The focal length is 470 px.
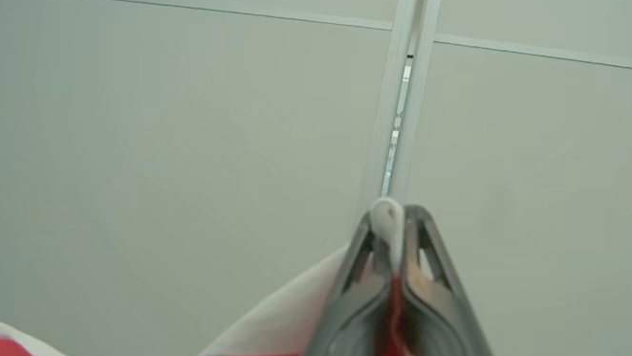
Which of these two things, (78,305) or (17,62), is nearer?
(78,305)

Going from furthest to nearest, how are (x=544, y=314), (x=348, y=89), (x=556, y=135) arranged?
1. (x=348, y=89)
2. (x=556, y=135)
3. (x=544, y=314)

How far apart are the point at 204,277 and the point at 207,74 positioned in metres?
0.293

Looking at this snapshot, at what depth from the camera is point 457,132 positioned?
0.610 meters

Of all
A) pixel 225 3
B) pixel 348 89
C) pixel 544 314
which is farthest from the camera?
pixel 225 3

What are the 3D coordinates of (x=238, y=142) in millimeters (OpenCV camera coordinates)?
(-107, -51, 682)

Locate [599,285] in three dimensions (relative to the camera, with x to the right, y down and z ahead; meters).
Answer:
(0.343, 0.131, 0.527)

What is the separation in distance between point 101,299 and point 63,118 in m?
0.284

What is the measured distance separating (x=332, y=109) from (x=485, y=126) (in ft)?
0.694

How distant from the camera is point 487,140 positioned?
599 millimetres

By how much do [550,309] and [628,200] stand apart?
0.568ft

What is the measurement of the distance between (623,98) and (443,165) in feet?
0.852

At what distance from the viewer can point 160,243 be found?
67.2 cm

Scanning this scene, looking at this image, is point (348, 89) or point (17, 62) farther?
point (17, 62)

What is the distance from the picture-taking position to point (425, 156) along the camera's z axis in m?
0.611

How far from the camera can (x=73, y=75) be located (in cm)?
77.0

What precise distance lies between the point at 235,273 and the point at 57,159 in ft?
1.093

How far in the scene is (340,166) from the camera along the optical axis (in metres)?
0.638

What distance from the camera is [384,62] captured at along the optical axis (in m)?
0.657

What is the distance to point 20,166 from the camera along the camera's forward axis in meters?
0.757

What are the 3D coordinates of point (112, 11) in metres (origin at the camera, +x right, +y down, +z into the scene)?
(-0.317, -0.262, 0.779)

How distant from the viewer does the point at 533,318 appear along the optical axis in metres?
0.533

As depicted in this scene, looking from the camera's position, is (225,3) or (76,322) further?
(225,3)
